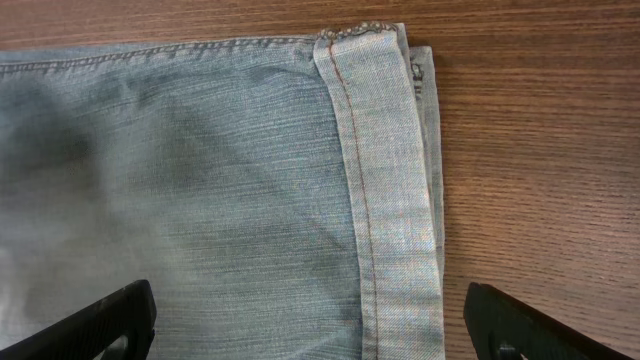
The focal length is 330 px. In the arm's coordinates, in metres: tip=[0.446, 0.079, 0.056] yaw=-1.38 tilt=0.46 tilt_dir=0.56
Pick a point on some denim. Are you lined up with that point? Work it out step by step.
Denim: at (201, 155)
Where the gripper would land: (340, 250)
Error right in the image ~ -0.074 m
Error up in the image ~ 0.047 m
Image right, in the arm's axes = (cos(yaw), sin(yaw)) = (cos(-1.38), sin(-1.38)) = (0.190, -0.982)
Image up, in the arm's axes = (-sin(yaw), cos(yaw)) = (0.982, 0.190)
Move = error right * image right + error up * image up = -0.074 * (0.190, -0.982) + 0.047 * (0.982, 0.190) = (0.032, 0.082) m
Target = tip + move = (0.446, 0.079) + (0.032, 0.082) = (0.478, 0.161) m
Distance to move = sqrt(0.032**2 + 0.082**2) = 0.088 m
Lined up (within 0.02 m)? 0.088 >= 0.02, so no
